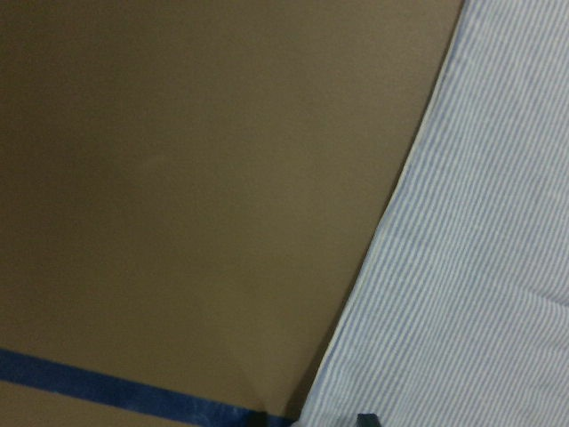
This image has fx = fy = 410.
point x=437, y=398 range from camera (cm): 17.2
distance from camera to point x=518, y=237 (cm): 17.4
straight-line distance point x=437, y=398 to point x=215, y=105 (cm): 14.7
camera range gap point x=469, y=275 over point x=52, y=129 (cm): 3.8
